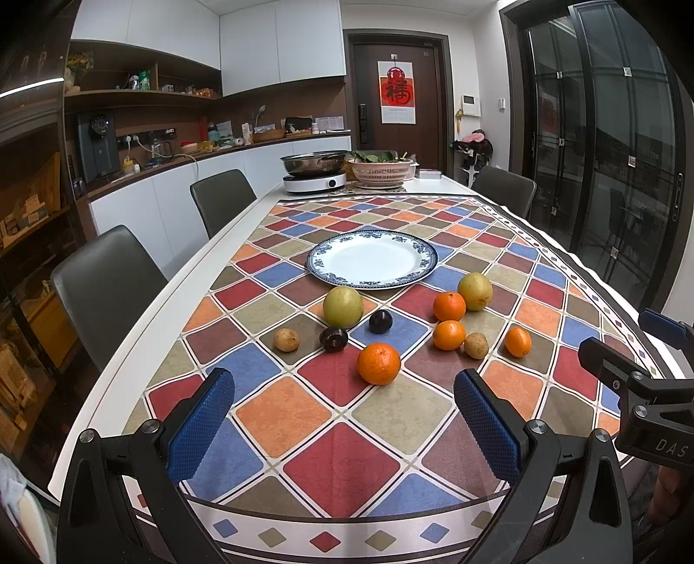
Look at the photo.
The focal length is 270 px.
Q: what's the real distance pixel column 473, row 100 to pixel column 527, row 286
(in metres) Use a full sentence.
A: The distance separating pixel column 473, row 100 and pixel column 527, row 286 is roughly 2.454 metres.
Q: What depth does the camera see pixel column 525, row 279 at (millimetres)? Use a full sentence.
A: In camera coordinates, pixel column 525, row 279 has a depth of 376 millimetres.
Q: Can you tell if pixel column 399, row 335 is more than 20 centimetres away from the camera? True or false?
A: True
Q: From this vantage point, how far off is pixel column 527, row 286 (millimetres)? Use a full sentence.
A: The estimated depth of pixel column 527, row 286 from the camera is 359 millimetres.
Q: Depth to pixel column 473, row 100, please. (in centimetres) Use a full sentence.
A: The distance from the camera to pixel column 473, row 100 is 176.9 centimetres.
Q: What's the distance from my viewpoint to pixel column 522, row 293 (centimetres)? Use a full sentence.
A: Seen from the camera, pixel column 522, row 293 lies at a depth of 34.6 centimetres.
